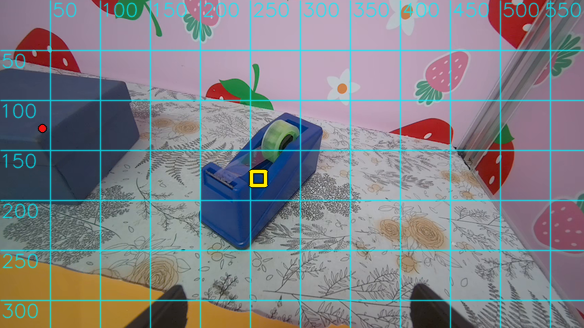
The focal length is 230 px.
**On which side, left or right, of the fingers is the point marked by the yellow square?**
left

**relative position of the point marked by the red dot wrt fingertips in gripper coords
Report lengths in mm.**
left 217, up 28, forward 130

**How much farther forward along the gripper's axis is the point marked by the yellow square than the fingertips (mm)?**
130

